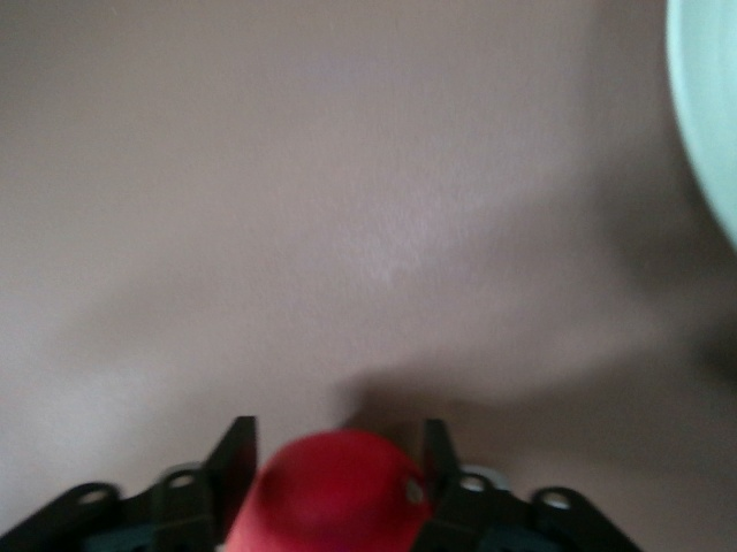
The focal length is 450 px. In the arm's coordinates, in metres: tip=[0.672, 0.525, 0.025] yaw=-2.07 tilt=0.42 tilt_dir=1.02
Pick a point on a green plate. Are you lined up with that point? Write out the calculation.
Green plate: pixel (703, 25)
Going straight down, the gripper lands at: (342, 439)
Error right in the picture ~ 0.104 m
Error up in the picture ~ 0.127 m
Picture right, in the arm's axes = (cos(yaw), sin(yaw)) = (cos(-2.07), sin(-2.07)) = (-0.479, -0.878)
Picture up, in the arm's axes = (-sin(yaw), cos(yaw)) = (0.878, -0.479)
Move = error right * picture right + error up * picture up = 0.104 * (-0.479, -0.878) + 0.127 * (0.878, -0.479) = (0.062, -0.152) m
Goal = tip + move = (0.672, 0.525) + (0.062, -0.152) = (0.734, 0.373) m
Distance to move = sqrt(0.062**2 + (-0.152)**2) = 0.164 m
Lined up (within 0.02 m)? 0.164 >= 0.02, so no
